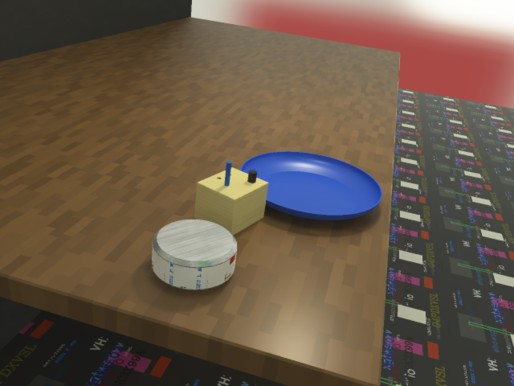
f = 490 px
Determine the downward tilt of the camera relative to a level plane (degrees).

27 degrees

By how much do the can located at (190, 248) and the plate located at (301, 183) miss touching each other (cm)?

10.2 cm

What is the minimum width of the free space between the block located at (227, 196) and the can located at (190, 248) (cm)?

3.3 cm

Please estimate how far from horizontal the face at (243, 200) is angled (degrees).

89 degrees

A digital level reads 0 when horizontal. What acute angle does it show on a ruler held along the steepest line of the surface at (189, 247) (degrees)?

0 degrees

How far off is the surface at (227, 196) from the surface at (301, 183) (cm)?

19.3 cm

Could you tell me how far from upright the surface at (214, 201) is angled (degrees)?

0 degrees

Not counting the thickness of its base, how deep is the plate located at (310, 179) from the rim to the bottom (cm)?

2.1 cm

